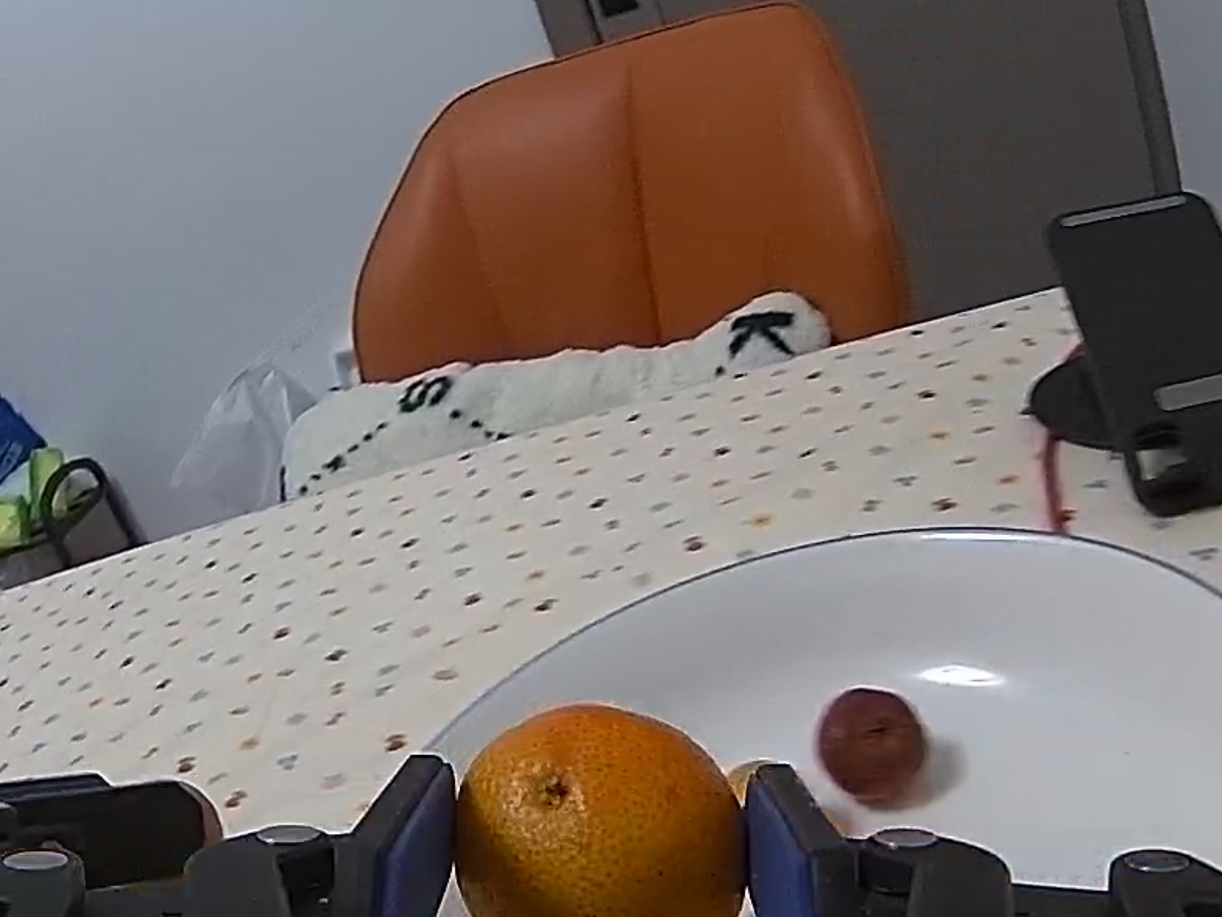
When adding a border on one side to centre the dark red fruit at x=870, y=739, which side gets the border, left or right?
Options: right | left
Answer:
right
Assuming x increases rightward, does the dark red fruit at x=870, y=739 have a larger x-coordinate than the image's centre pixel?
Options: no | yes
Answer:
yes
Suppose the picture is shown in a mirror. Does the white plate at x=1096, y=704 then appear on the left?
Options: no | yes
Answer:
yes
